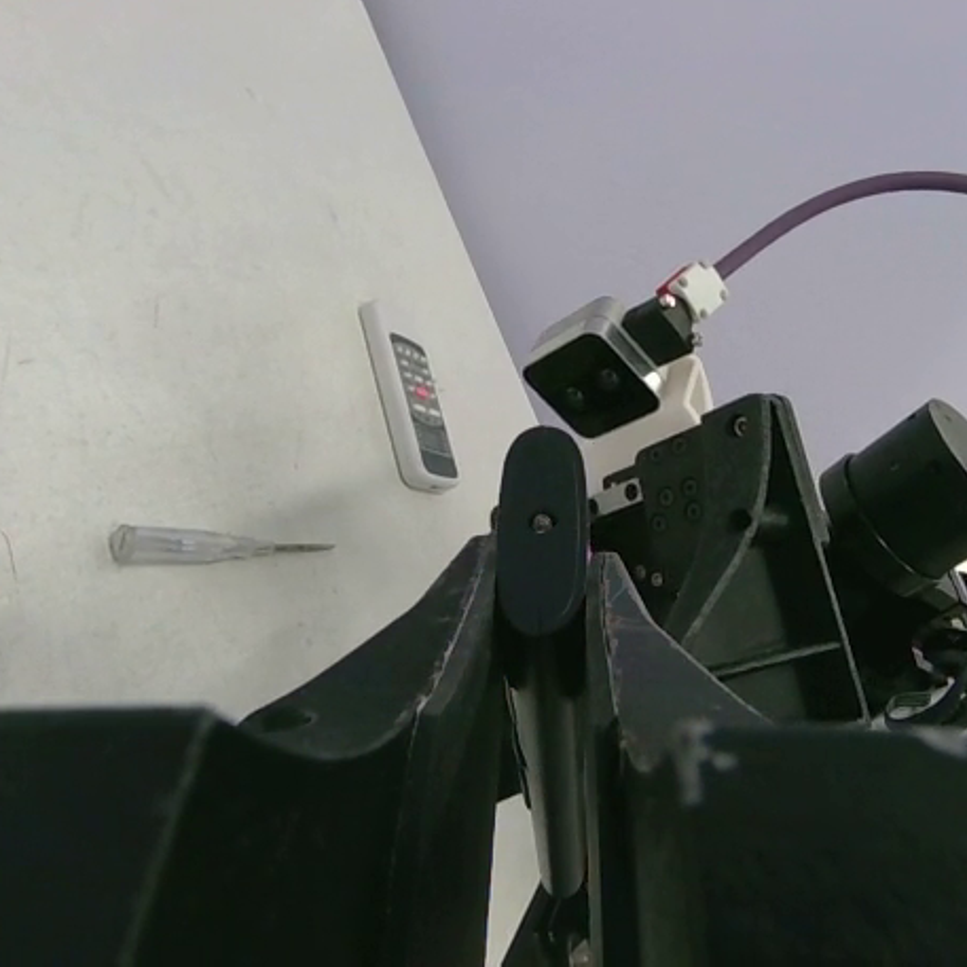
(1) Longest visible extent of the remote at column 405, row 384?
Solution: 11.5 centimeters
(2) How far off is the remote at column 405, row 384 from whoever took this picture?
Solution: 54.8 centimeters
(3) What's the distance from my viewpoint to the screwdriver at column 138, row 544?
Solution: 31.6 centimeters
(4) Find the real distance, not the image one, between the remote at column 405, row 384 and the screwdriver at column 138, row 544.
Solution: 25.4 centimeters
